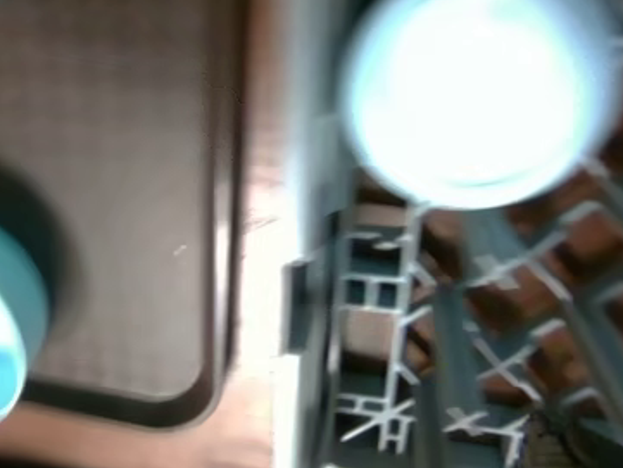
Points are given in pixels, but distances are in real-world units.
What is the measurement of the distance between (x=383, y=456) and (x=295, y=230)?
0.183 meters

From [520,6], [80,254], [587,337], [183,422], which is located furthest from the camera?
[183,422]

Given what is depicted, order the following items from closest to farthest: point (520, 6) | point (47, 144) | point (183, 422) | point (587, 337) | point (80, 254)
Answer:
point (520, 6), point (587, 337), point (47, 144), point (80, 254), point (183, 422)

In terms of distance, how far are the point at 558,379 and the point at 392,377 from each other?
0.245ft

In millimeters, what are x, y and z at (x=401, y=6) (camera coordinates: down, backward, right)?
(-49, -125, 19)

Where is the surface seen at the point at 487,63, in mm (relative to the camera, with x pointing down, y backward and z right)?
(-36, -125, 36)

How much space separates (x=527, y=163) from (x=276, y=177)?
5.22 inches

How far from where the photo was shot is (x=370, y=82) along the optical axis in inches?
5.21

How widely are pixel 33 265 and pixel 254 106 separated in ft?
0.491

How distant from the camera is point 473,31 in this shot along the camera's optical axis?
0.123m

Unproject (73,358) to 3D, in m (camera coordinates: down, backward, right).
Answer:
(0.072, -0.308, -0.139)

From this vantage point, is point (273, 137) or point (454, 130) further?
point (273, 137)

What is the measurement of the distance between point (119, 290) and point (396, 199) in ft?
0.488

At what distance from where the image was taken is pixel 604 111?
4.96 inches

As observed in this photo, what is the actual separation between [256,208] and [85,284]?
10.7 centimetres

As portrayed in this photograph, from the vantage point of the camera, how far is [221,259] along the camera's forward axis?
267mm

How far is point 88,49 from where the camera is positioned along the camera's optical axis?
23.5cm

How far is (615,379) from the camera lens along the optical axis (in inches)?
7.82

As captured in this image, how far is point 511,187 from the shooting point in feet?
0.443

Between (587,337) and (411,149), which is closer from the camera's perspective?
(411,149)

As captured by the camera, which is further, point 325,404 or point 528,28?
point 325,404

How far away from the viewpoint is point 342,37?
151 mm

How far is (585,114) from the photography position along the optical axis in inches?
4.94
